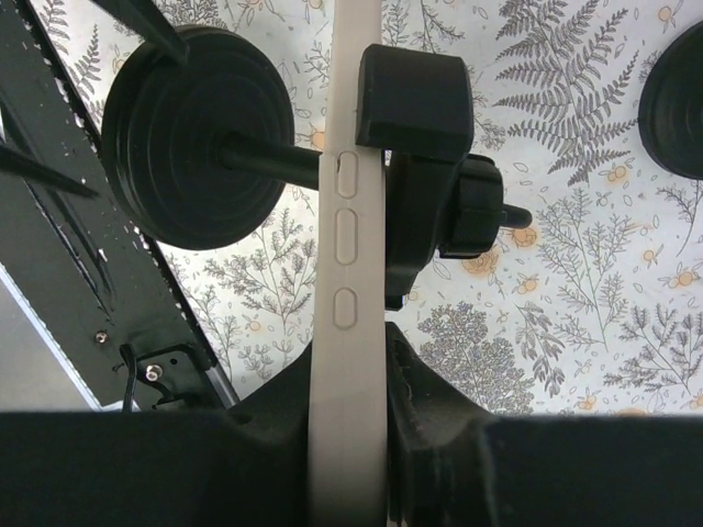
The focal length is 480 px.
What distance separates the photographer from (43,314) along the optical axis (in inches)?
15.91

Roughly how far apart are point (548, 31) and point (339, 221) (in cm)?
29.6

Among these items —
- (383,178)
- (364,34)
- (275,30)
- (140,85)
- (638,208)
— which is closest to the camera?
(383,178)

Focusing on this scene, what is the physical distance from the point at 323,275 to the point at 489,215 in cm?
6.2

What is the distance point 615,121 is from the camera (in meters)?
0.34

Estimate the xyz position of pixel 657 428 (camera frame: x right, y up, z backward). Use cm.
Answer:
(2.2, -1.2, -3.2)

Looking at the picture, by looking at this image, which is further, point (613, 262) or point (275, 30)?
point (613, 262)

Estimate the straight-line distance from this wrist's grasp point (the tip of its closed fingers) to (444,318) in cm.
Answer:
26.8

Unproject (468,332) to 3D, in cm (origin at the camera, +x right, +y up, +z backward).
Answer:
(10.2, -6.0, -40.9)

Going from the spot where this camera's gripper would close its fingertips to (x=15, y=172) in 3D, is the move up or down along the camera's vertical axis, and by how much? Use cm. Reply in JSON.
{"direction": "up", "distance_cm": 5.1}

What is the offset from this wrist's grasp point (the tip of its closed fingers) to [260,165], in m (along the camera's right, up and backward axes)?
(-0.045, 0.066, -0.074)

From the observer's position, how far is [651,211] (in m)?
0.36

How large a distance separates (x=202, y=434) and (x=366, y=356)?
0.171ft

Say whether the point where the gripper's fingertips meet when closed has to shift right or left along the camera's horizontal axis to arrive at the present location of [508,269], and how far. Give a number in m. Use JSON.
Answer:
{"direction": "right", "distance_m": 0.125}

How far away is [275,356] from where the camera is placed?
1.385ft

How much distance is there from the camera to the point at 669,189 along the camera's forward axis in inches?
14.01

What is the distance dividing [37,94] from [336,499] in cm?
37.5

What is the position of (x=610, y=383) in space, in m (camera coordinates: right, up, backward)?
(0.239, -0.111, -0.429)

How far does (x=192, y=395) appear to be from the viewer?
43.0 cm

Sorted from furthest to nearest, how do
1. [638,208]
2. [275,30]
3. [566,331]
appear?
[566,331] → [638,208] → [275,30]

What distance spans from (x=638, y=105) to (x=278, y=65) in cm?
25.6

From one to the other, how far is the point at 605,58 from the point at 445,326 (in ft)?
0.77

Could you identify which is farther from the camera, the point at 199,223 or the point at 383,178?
the point at 199,223

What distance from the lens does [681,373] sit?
0.42m

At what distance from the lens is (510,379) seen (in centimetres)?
42.8

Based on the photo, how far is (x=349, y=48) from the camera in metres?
0.13

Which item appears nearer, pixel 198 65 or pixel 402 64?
pixel 402 64
